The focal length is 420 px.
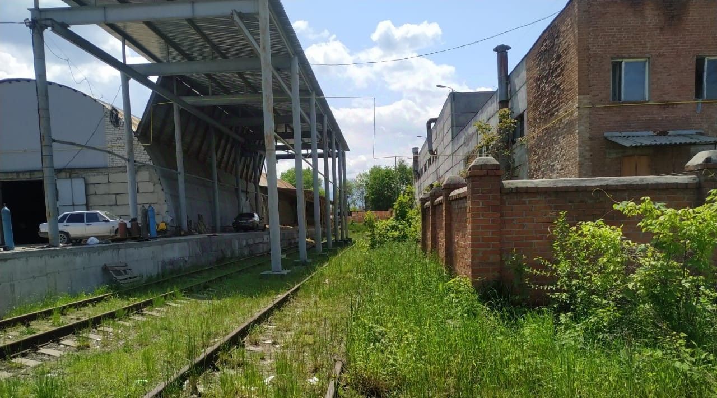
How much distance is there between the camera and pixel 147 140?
21.4m

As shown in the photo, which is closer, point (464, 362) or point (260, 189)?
point (464, 362)

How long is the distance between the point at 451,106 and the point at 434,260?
22.7 m

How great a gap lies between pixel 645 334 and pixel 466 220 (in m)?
2.47

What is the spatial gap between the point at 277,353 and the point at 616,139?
41.3 ft

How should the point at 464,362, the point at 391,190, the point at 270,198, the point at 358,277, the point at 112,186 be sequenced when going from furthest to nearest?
the point at 391,190 > the point at 112,186 > the point at 270,198 > the point at 358,277 > the point at 464,362

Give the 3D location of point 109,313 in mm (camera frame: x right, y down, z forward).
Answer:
(-4089, 1881, 6828)

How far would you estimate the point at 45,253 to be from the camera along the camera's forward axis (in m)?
8.35

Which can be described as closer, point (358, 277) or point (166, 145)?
point (358, 277)

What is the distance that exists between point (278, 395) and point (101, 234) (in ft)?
63.7

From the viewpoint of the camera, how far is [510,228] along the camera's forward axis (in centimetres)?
548

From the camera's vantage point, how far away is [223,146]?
29172 mm

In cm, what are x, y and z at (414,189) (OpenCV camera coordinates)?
(685, -121, 5112)

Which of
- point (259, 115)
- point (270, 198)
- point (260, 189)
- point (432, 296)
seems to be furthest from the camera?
point (260, 189)

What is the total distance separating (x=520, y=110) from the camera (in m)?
17.9

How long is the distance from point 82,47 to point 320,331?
521 inches

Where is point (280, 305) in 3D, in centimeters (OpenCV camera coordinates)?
(-139, 189, 737)

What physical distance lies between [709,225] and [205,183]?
87.0ft

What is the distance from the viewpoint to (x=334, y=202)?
85.5 feet

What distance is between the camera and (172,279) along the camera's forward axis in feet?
37.4

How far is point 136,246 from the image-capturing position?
1168 cm

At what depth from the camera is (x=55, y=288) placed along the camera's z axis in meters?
8.54

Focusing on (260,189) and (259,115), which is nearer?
(259,115)
